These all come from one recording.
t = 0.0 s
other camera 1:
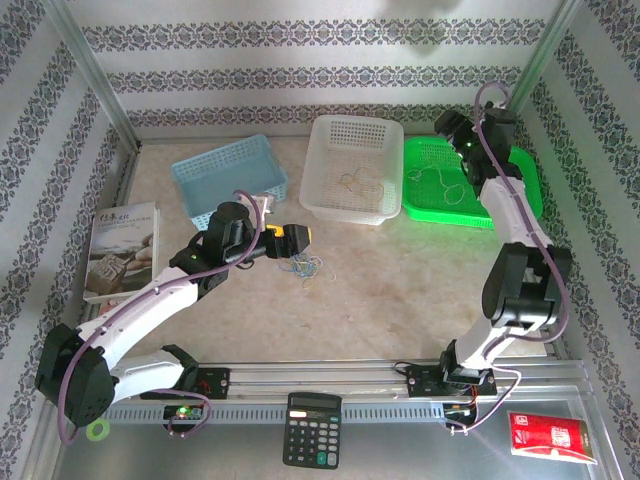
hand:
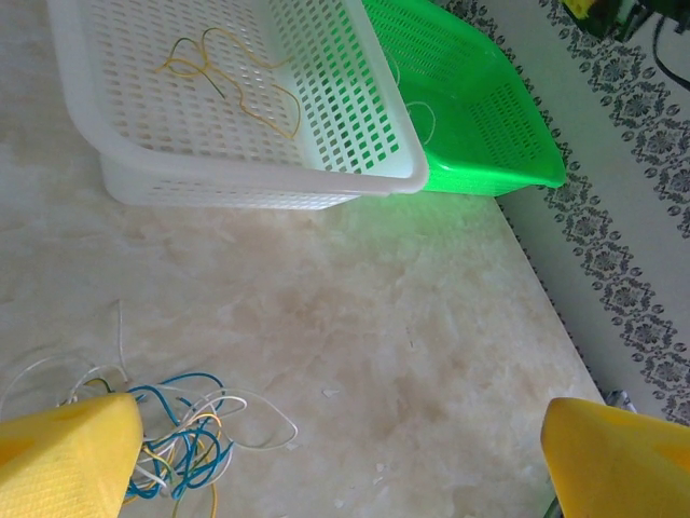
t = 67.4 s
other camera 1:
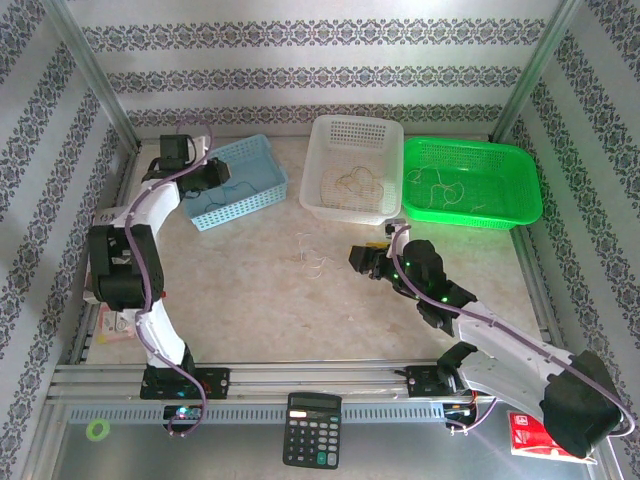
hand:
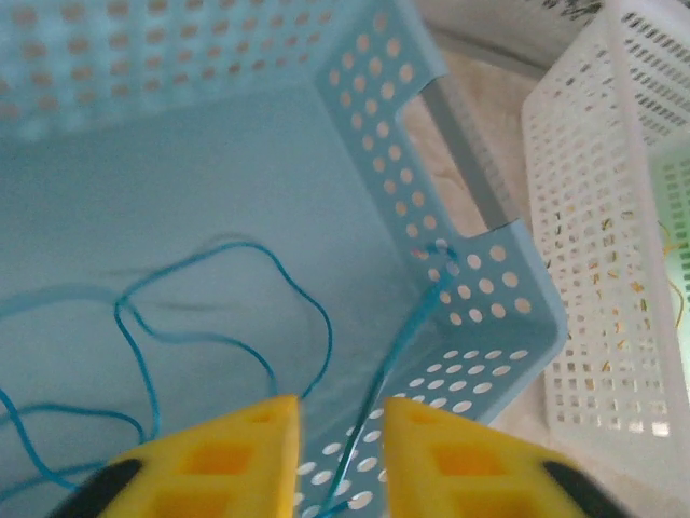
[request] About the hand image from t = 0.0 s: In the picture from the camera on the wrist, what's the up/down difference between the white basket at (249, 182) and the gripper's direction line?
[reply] up 7 millimeters
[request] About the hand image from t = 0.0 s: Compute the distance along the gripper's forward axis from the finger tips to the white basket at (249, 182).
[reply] 166 millimeters
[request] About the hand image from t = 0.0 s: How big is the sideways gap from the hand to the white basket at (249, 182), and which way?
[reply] left 52 millimeters
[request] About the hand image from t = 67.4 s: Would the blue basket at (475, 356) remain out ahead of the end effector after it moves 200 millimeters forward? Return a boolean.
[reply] false
